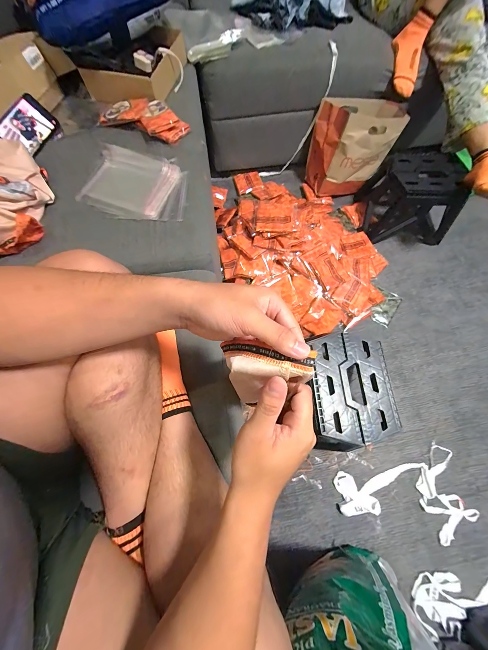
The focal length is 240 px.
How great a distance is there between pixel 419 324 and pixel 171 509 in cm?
98.8

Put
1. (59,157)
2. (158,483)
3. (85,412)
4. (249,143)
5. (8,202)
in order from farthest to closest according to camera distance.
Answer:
1. (249,143)
2. (59,157)
3. (8,202)
4. (158,483)
5. (85,412)

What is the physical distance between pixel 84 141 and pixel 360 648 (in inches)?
44.62

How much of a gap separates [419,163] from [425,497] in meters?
1.143

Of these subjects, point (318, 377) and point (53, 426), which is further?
point (318, 377)

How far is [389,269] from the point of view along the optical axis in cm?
97.9

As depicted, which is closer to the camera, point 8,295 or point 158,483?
point 8,295

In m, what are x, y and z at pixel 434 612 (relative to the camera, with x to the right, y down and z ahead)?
(0.492, 0.744, 0.619)

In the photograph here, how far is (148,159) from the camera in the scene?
59.5cm

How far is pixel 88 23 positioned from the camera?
0.589m

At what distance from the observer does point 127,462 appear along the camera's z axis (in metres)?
0.341

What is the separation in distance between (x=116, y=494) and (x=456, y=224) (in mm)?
1463

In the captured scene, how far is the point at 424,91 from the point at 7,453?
5.318 feet

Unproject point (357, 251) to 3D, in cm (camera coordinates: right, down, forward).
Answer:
(44.9, -29.2, 95.0)

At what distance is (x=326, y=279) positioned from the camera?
0.835m

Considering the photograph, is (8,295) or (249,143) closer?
(8,295)

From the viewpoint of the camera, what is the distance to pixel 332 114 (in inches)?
35.56

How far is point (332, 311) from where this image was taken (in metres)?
0.847

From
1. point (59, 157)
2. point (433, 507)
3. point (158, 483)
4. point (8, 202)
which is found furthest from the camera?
point (433, 507)

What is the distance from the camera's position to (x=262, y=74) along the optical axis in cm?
84.7

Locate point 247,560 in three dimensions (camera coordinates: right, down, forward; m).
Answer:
(0.003, 0.205, 0.208)

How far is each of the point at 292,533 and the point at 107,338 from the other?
0.780 metres

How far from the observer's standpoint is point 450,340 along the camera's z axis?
879mm
